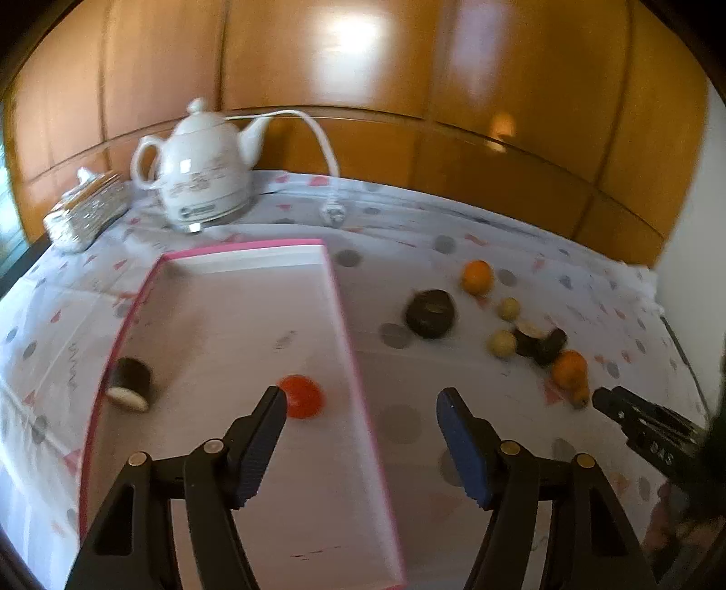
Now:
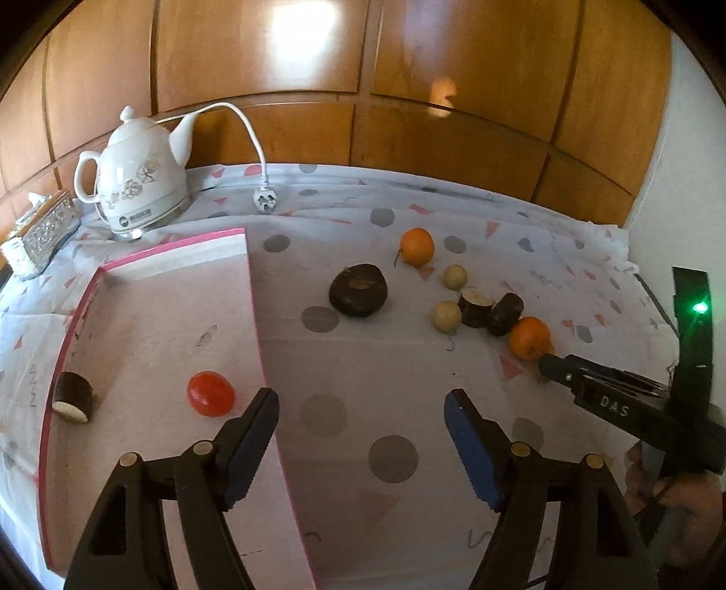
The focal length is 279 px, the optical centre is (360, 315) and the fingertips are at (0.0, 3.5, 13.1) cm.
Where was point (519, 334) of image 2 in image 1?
[562, 365]
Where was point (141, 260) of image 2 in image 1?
[210, 255]
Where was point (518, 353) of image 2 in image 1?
[559, 382]
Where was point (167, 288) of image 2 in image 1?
[239, 287]
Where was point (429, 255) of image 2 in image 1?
[488, 286]
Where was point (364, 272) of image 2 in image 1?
[437, 297]
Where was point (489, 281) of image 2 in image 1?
[535, 314]
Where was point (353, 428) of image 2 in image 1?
[426, 437]
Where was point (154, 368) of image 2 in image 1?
[227, 364]
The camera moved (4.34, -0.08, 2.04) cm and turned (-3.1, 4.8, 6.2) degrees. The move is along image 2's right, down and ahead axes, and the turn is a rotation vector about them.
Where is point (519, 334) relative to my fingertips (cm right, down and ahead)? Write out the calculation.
In image 1: (562, 365)
Lens distortion: too large to triangulate
Depth by eye ≈ 21.2 cm
Right of the camera ≈ 13.7 cm
Down from the camera ≈ 1.6 cm
From the fingertips = (right, down, depth) - fingertips = (13.7, 1.6, 21.2) - (0.0, 3.5, 13.1) = (13.7, -1.9, 8.1) cm
Between the fingers? no
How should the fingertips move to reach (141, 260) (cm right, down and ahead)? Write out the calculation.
In image 1: (210, 255)
Lens distortion: too large to triangulate
Depth by eye ≈ 22.4 cm
Right of the camera ≈ -23.1 cm
Down from the camera ≈ -5.8 cm
From the fingertips = (right, down, depth) - fingertips = (-23.1, -5.8, 22.4) - (0.0, 3.5, 13.1) = (-23.1, -9.3, 9.3) cm
Between the fingers? no
